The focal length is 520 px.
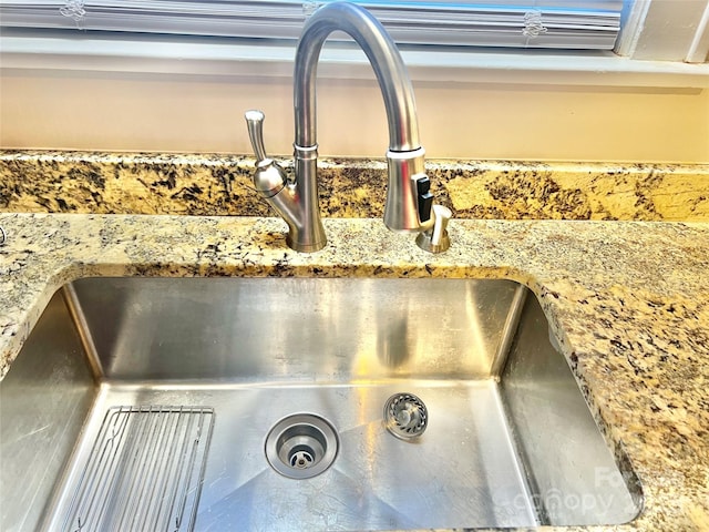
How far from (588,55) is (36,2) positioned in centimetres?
80

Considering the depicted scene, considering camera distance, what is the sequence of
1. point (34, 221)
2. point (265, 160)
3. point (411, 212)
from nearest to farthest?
point (411, 212) → point (265, 160) → point (34, 221)

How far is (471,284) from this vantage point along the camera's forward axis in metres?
0.79

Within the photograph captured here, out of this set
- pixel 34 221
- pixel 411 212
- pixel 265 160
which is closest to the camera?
pixel 411 212

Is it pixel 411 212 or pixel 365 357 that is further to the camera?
pixel 365 357

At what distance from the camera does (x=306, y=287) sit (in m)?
0.78

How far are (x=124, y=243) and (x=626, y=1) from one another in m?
0.83

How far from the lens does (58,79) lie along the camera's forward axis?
2.42 feet

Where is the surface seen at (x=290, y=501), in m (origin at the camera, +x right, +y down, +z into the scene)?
(-0.08, 0.31, 0.69)

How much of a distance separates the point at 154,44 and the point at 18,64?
0.19 meters

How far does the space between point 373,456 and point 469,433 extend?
150 mm

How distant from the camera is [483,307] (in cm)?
81

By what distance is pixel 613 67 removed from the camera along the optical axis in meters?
0.77

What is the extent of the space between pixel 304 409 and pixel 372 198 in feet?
1.15

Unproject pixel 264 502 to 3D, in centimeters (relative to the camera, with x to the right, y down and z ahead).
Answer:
(-12, 31, 69)

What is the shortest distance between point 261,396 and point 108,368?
0.25 metres

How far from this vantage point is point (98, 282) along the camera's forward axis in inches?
29.5

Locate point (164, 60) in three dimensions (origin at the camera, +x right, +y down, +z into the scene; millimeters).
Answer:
(-265, -286, 723)

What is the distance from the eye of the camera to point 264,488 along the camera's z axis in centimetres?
70

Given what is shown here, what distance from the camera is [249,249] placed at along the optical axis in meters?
0.76

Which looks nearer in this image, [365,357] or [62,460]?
[62,460]

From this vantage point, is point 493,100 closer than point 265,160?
No

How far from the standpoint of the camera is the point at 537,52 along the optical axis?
797 millimetres
